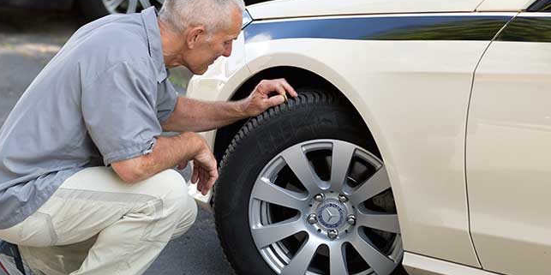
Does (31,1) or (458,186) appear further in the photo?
(31,1)

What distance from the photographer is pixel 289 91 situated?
11.2 feet

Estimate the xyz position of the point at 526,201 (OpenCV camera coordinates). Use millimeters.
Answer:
(726, 186, 2914)

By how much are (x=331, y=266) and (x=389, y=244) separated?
21 centimetres

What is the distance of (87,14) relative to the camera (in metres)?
7.50

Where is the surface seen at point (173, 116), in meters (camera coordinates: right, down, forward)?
(-0.36, -0.08, 3.54)

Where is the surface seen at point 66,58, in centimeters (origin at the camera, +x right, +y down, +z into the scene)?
(-64, -24, 307)

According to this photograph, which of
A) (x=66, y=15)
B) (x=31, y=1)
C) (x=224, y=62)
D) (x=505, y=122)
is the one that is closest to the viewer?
(x=505, y=122)

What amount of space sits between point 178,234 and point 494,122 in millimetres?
1127

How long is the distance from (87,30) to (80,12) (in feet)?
17.8

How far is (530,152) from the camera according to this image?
9.41ft

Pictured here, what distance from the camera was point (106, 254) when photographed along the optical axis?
316cm

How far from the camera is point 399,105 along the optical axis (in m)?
3.13

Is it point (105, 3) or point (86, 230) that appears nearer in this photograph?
point (86, 230)

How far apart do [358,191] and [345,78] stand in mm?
396

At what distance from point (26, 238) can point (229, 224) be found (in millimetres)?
737

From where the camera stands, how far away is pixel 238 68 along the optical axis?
3604 millimetres

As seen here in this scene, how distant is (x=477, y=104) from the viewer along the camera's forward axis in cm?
296

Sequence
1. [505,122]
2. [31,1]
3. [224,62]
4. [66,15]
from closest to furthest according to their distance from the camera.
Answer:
1. [505,122]
2. [224,62]
3. [31,1]
4. [66,15]

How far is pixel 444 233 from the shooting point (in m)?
3.11

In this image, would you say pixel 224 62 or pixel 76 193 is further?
pixel 224 62

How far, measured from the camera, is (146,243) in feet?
10.5

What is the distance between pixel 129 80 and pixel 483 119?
1051 mm
